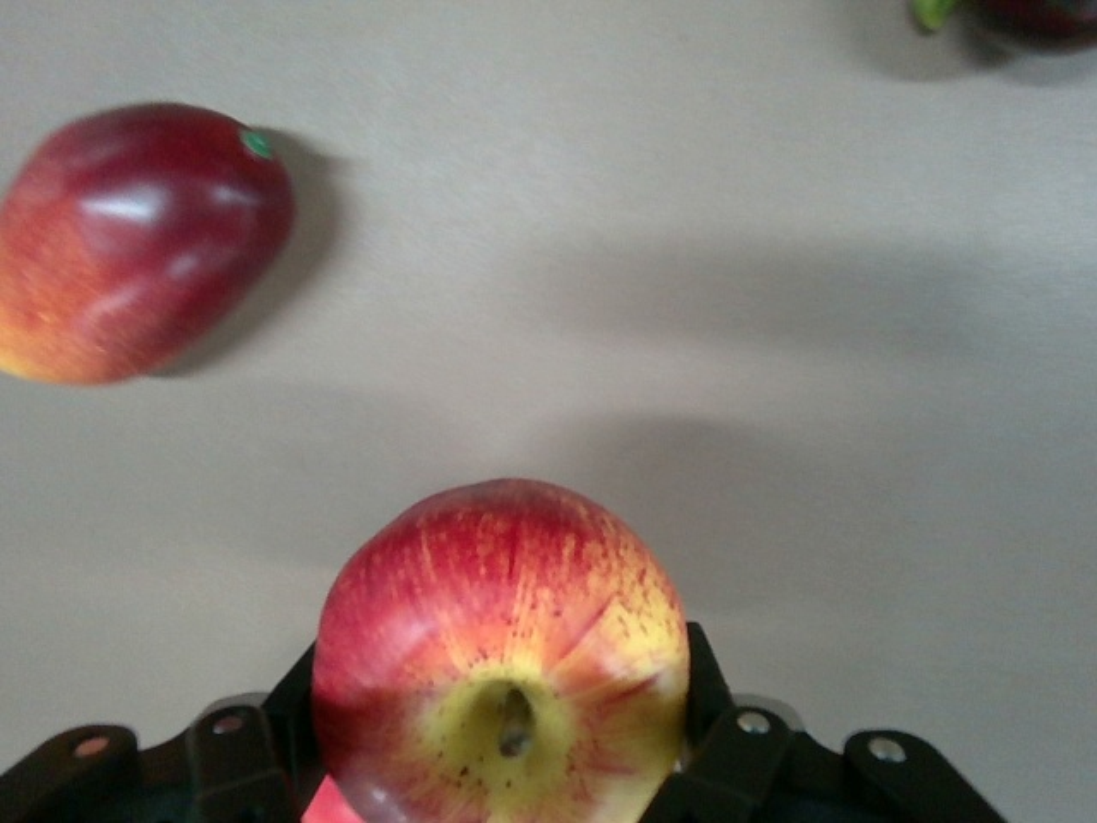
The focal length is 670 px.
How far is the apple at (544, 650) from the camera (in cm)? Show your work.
Actual size ≈ 6.8 cm
Edges: (316, 650), (686, 650)
Size in pixels = 686 - 316 = 370 px
Distance = focal length · actual size / size in pixels = 670 · 6.8 / 370 = 12.3 cm
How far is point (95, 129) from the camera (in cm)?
18.3
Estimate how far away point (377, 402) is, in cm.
24.6
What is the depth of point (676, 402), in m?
0.236
